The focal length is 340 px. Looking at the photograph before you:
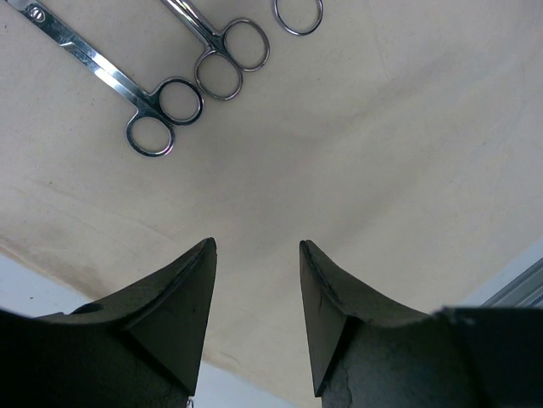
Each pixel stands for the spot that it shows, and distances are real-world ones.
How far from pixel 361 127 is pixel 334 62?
0.05 metres

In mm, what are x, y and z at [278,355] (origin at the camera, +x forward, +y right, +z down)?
(307, 8, 136)

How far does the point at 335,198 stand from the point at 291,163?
4.6 cm

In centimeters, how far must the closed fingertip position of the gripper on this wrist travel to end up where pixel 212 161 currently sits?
8.6

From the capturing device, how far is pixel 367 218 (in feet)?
0.87

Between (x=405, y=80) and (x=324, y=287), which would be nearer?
(x=324, y=287)

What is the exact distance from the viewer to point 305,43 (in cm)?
19.8

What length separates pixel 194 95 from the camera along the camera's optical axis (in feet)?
0.64

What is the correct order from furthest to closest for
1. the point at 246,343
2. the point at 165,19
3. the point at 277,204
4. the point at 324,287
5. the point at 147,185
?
the point at 246,343, the point at 277,204, the point at 147,185, the point at 165,19, the point at 324,287

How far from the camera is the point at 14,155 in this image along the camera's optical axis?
18.5 cm

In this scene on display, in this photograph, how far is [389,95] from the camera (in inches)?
8.81

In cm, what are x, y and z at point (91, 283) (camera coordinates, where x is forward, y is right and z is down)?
(22.9, -12.4, 5.2)

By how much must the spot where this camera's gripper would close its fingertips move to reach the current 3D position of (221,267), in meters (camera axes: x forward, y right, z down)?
(0.100, -0.031, 0.027)

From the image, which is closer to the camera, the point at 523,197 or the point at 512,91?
the point at 512,91

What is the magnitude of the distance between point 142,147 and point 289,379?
0.26 metres

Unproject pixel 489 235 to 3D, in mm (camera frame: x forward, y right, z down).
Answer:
(308, 205, 25)

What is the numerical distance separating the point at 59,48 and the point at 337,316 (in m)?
0.19

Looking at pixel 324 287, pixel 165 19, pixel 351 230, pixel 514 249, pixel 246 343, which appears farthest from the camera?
pixel 514 249

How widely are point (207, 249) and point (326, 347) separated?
0.209ft

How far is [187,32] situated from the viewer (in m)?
0.18

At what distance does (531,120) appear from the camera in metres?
0.26

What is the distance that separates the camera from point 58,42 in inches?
6.60

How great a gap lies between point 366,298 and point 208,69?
16.1 cm

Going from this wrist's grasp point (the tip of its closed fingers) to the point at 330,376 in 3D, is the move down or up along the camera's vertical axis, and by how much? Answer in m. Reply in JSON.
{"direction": "down", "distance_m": 0.023}

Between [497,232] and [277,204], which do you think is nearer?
[277,204]

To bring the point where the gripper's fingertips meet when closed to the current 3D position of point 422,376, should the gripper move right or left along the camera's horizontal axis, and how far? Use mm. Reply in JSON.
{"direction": "right", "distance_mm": 23}

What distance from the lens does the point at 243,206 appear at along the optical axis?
0.23 metres
